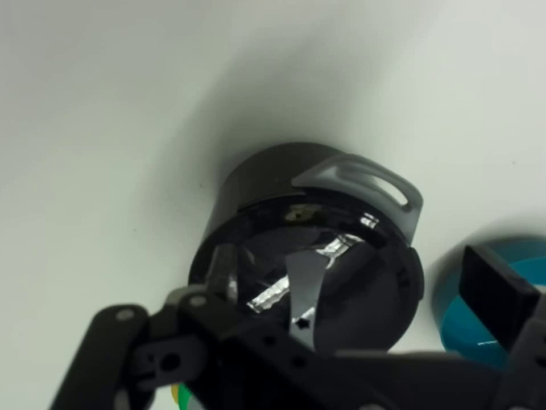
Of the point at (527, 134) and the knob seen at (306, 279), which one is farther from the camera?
Measured from the camera, the farther of the knob seen at (306, 279) and the point at (527, 134) is the point at (527, 134).
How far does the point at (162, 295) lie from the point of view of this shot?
The distance between the lens and the point at (162, 295) is 321mm.
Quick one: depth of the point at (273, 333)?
From the lens, the point at (273, 333) is about 94mm away.
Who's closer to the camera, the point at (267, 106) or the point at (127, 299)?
Between the point at (267, 106) and the point at (127, 299), the one that comes first in depth is the point at (267, 106).
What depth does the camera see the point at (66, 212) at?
The point at (66, 212) appears at a camera distance of 281mm.
